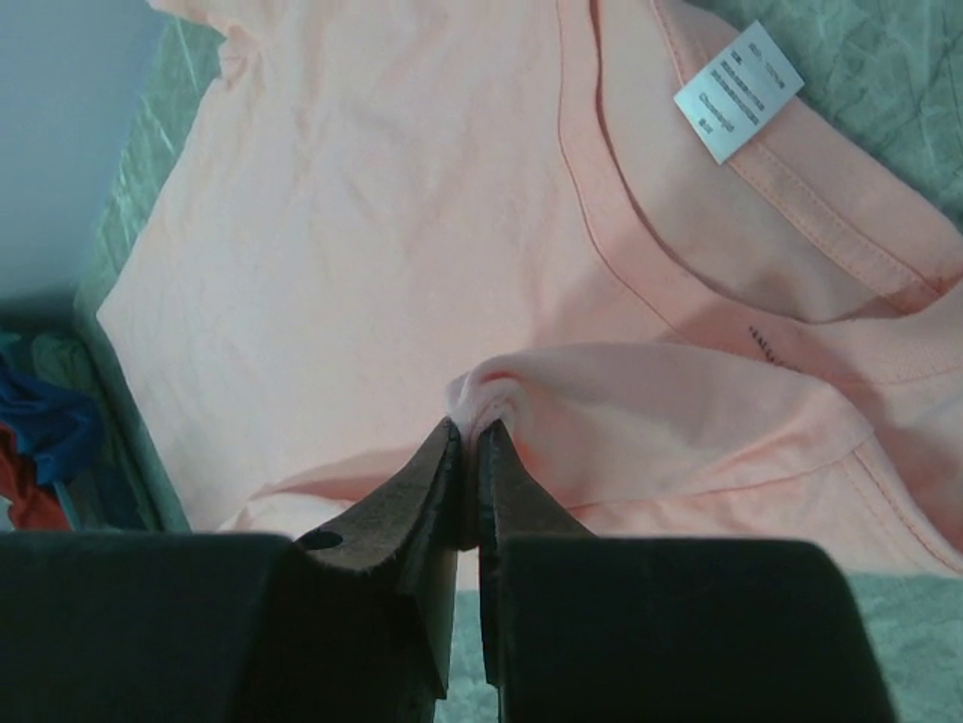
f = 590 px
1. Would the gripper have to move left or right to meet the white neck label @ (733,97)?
right
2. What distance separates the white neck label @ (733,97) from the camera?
Roughly 18.2 centimeters from the viewpoint.
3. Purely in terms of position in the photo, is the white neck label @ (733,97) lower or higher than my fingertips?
The white neck label @ (733,97) is higher in the photo.
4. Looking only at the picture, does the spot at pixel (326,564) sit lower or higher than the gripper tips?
In the picture, the spot at pixel (326,564) appears lower than the gripper tips.
